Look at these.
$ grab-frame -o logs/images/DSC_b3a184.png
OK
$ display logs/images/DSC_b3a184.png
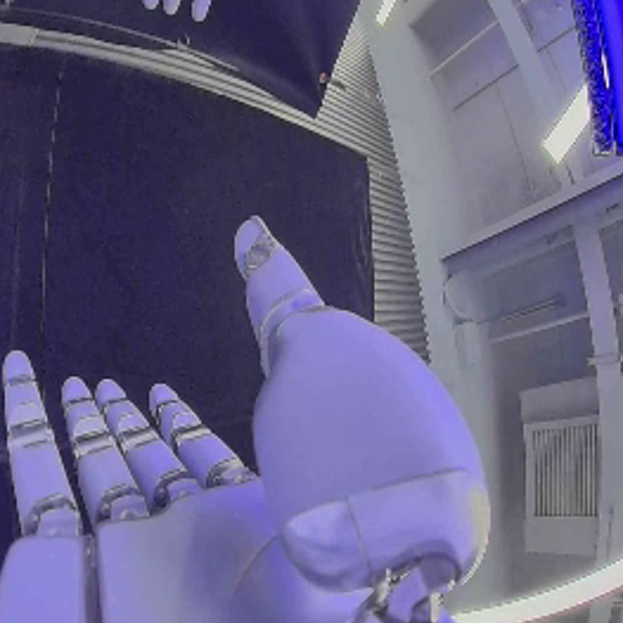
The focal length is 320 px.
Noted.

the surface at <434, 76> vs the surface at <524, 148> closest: The surface at <524, 148>.
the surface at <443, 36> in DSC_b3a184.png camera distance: 2.30m.
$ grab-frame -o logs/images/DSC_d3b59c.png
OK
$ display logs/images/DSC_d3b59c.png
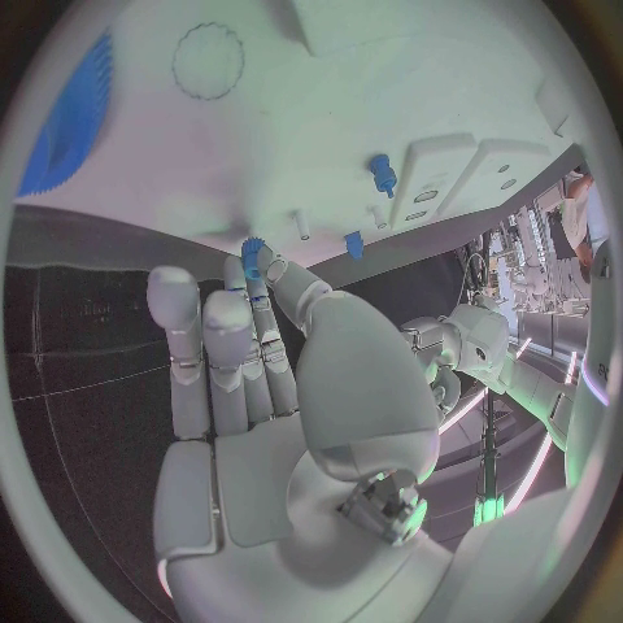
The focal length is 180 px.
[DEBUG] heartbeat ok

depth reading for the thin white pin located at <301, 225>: 0.13m.
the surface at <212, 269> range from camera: 0.20m.
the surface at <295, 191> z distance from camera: 0.11m.
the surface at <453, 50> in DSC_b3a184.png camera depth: 2.30m.
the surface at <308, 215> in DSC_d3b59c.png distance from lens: 0.15m.
